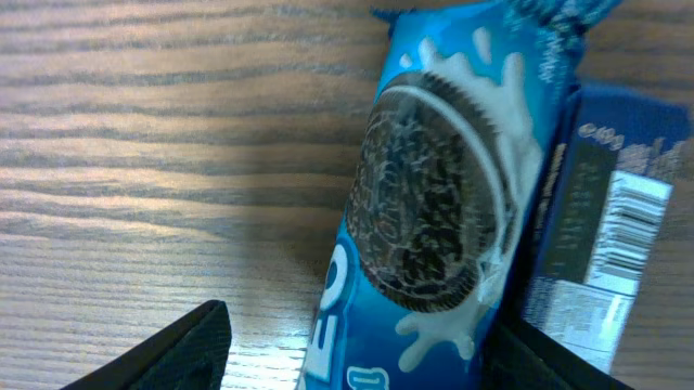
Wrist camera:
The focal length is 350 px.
From the tips of the fingers, how far forward along the approach axis is the blue foil snack packet located at (483, 60)?
9 mm.

You're trying to reach the blue foil snack packet located at (483, 60). Move left or right?
Right.

